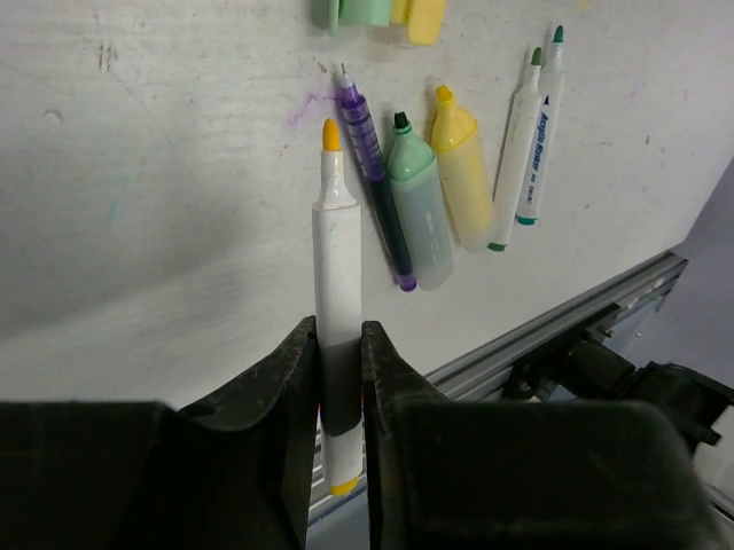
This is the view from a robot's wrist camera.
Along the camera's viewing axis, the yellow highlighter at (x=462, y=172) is 21 centimeters out.
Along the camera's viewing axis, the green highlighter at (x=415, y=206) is 20 centimeters out.
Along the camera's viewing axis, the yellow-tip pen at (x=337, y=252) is 11 centimeters out.
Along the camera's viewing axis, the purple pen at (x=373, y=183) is 19 centimeters out.
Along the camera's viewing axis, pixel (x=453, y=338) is 32 centimeters out.
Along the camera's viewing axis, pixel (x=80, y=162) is 12 centimeters out.
